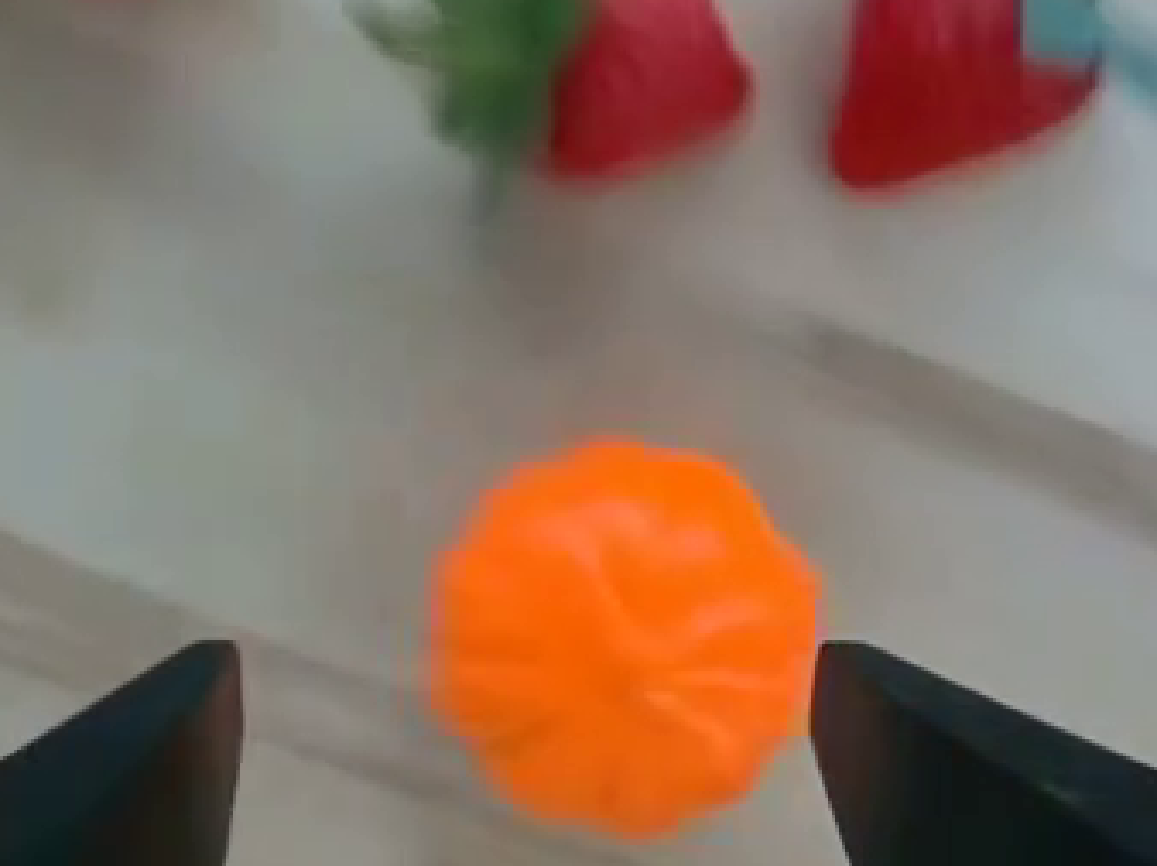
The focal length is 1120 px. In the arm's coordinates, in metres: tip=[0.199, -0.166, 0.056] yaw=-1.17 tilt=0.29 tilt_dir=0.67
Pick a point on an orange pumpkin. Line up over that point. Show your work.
Orange pumpkin: at (621, 645)
Going straight down, the gripper lands at: (558, 637)
Offset right in the image: about 0.008 m
Offset up in the image: about -0.001 m
Image right, in the arm's axes = (cos(yaw), sin(yaw)) = (cos(-1.17), sin(-1.17)) = (0.390, -0.921)
Image up, in the arm's axes = (-sin(yaw), cos(yaw)) = (0.921, 0.390)
Move = offset right * image right + offset up * image up = 0.008 * (0.390, -0.921) + (-0.001) * (0.921, 0.390) = (0.002, -0.008) m
Goal = tip + move = (0.199, -0.166) + (0.002, -0.008) = (0.201, -0.174) m
Distance to move = sqrt(0.002^2 + (-0.008)^2) = 0.008 m
Lined up already (within 0.02 m)? 0.008 < 0.02, so yes
